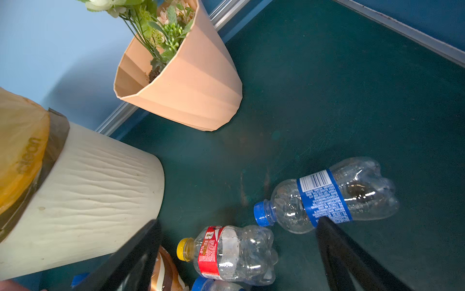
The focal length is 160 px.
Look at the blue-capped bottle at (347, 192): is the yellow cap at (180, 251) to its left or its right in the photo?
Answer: Left
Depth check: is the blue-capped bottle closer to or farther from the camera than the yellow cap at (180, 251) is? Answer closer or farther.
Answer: Closer
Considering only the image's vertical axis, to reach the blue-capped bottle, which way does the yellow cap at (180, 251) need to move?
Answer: Up
